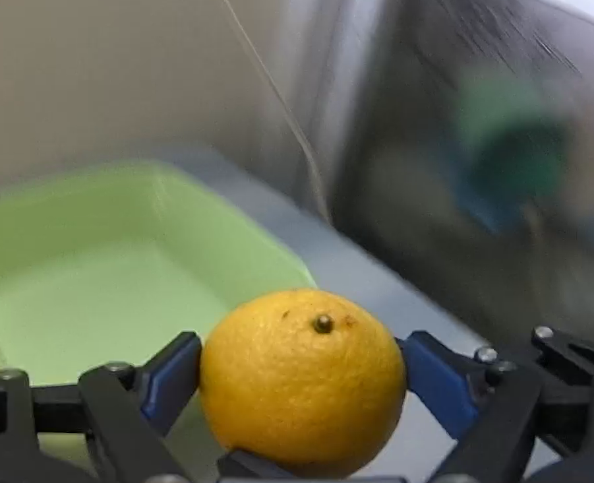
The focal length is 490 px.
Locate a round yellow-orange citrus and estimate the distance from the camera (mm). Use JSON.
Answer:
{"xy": [304, 381], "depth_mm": 110}

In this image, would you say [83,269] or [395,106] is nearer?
[83,269]

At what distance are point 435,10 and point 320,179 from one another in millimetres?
237

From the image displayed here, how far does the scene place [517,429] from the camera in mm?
72

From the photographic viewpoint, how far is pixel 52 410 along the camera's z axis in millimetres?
88

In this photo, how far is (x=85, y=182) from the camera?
12.02 inches

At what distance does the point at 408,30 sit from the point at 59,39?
0.32 metres

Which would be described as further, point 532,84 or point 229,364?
point 532,84

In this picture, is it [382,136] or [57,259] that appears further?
[382,136]

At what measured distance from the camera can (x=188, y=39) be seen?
1.438 ft

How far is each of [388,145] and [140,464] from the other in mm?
467

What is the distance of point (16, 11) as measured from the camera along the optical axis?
311mm

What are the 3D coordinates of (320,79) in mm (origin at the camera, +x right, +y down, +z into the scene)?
(25, -177, 519)

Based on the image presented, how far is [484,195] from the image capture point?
1.419 feet

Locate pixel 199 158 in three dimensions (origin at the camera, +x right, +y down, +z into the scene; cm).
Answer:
(-10.1, -8.5, 49.6)

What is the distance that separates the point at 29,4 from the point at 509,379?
1.320 ft

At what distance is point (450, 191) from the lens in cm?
46.0

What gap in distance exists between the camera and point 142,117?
1.483ft
